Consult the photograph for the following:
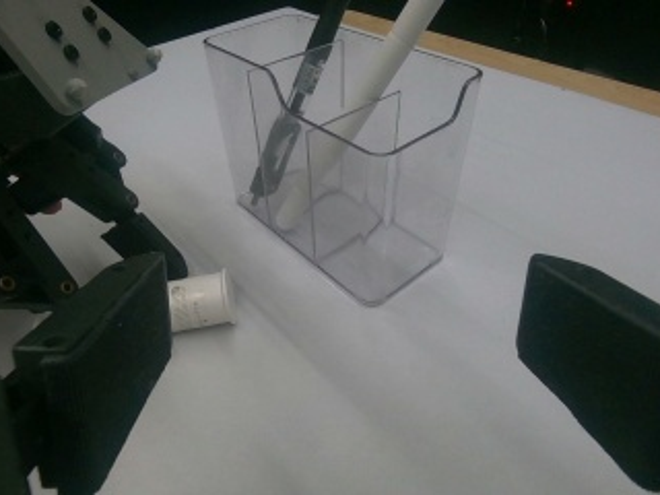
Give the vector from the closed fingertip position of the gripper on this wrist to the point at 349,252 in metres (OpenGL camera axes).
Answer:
(0.009, 0.004, -0.099)

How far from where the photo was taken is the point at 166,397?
0.612 feet

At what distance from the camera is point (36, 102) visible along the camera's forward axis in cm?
13.4

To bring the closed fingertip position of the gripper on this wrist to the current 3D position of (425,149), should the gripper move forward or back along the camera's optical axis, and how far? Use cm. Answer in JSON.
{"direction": "forward", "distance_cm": 6.7}

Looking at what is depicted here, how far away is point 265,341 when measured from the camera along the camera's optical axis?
0.684 ft

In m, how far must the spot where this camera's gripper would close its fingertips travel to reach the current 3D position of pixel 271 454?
0.094

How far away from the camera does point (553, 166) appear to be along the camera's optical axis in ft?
1.039

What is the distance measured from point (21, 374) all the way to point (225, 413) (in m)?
0.132

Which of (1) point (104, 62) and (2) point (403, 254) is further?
(2) point (403, 254)

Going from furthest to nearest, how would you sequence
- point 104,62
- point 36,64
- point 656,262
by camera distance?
point 656,262 > point 104,62 > point 36,64

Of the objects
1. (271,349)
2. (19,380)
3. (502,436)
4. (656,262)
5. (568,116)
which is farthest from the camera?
(568,116)

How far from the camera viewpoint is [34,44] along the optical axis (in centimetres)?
12.4

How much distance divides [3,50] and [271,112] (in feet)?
0.346

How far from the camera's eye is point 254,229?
268mm

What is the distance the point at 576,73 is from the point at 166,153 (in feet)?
1.370

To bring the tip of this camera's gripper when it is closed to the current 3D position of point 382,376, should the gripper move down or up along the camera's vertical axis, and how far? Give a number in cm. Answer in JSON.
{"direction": "down", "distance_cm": 4.9}

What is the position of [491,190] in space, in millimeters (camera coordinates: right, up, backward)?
(103, 36, -296)

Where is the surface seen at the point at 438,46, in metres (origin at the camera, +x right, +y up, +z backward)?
(0.125, 0.235, -0.532)

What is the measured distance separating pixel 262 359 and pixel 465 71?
0.151m

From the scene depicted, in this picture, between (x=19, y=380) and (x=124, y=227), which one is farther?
(x=124, y=227)

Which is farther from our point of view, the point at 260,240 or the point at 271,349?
the point at 260,240

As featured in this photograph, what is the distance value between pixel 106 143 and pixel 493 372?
206 millimetres

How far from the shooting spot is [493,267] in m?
0.244

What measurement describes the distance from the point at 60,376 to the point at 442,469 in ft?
0.482

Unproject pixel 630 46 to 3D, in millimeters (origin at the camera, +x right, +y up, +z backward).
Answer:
(1164, 785, -1834)

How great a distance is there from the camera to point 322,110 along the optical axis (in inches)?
9.77

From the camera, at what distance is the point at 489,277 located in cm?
23.8
